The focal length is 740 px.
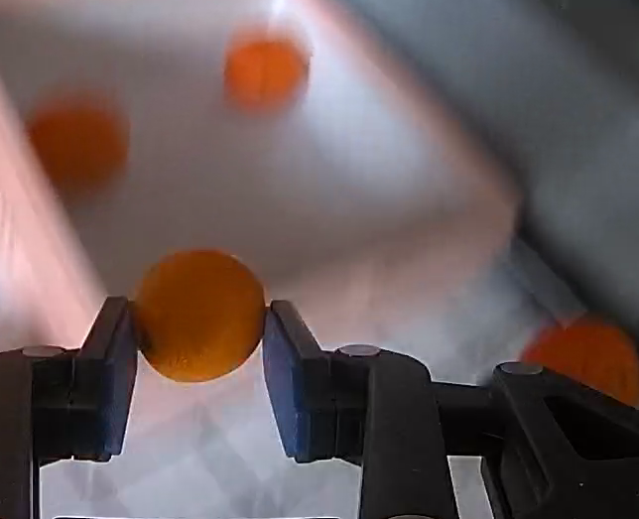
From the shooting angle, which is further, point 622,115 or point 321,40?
point 321,40

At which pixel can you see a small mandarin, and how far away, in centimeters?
(199, 314), 14.2 centimeters

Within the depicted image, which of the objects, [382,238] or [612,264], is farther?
[382,238]

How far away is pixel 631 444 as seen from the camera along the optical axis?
0.084 m

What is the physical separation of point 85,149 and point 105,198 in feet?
0.101

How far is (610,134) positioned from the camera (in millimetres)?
318

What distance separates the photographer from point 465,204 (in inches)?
13.33

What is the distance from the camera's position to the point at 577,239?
34.7 cm

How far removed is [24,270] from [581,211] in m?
0.249

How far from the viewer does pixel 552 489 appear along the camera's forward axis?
73 mm

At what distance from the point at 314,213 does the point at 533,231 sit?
111mm

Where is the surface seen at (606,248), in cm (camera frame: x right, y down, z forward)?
(13.7, -0.1, 33.7)

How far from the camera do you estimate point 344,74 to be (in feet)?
1.262

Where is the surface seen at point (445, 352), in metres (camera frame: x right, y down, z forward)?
(0.059, 0.044, 0.341)

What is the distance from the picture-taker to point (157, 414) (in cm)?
24.8

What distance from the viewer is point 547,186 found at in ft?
1.152

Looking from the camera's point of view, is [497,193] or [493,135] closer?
[497,193]
